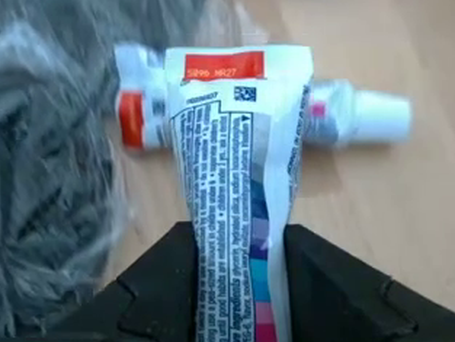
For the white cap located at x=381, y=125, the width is 20 millimeters.
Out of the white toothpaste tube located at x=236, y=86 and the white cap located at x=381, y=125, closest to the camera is the white toothpaste tube.
